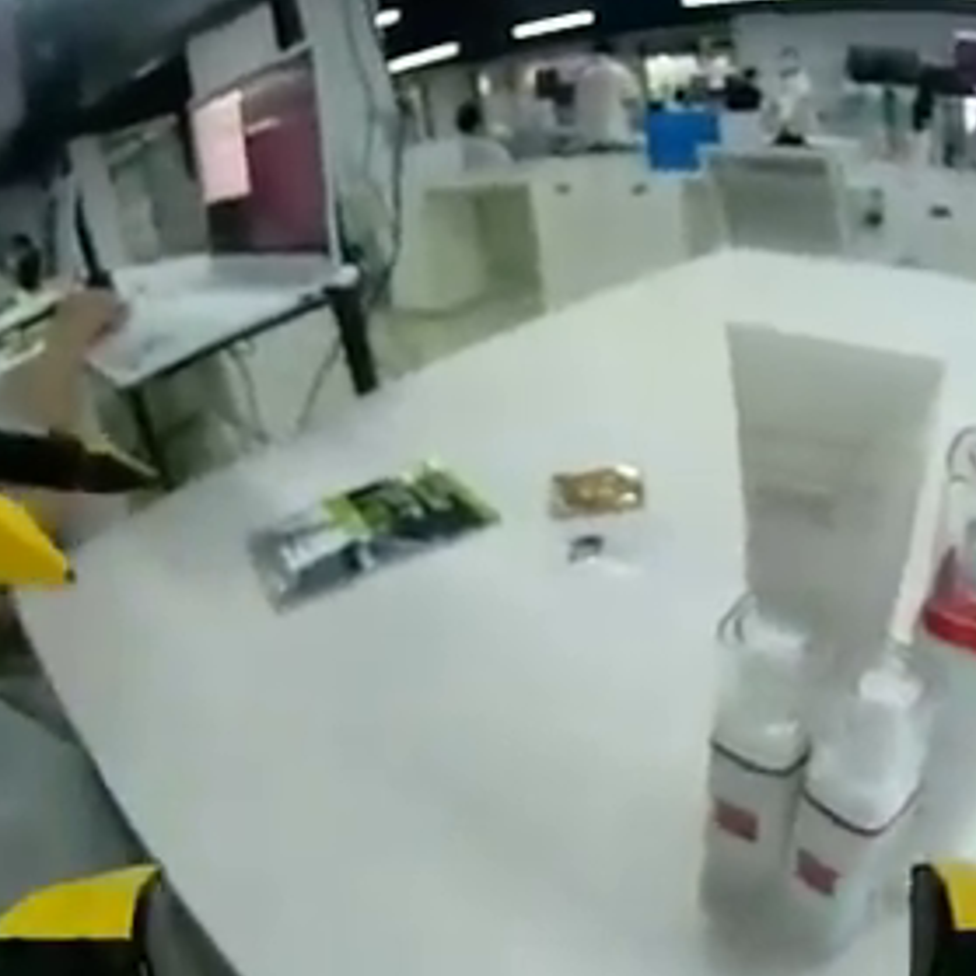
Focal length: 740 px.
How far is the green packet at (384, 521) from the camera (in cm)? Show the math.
Actual size: about 16.2 cm
Endpoints: (261, 573), (468, 487)
Size in pixels = sqrt((468 - 261)^2 + (573 - 487)^2) = 224 px
Depth = focal length * actual size / size in pixels = 740 * 16.2 / 224 = 53.5 cm
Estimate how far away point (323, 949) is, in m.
0.245
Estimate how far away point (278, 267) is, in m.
0.728
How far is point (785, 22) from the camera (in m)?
4.119
